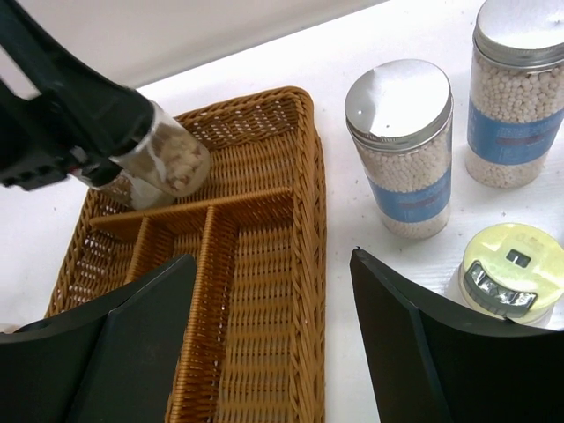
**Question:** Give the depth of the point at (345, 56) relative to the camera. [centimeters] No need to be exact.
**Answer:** approximately 44 centimeters

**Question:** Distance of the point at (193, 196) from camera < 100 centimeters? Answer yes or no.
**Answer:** yes

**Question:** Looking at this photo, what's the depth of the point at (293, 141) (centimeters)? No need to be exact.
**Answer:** approximately 39 centimeters

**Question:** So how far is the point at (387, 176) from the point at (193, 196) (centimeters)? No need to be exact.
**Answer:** approximately 27 centimeters

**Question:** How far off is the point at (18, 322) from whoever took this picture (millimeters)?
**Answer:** approximately 470 millimeters

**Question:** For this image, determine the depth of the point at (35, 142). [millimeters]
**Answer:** approximately 203 millimeters

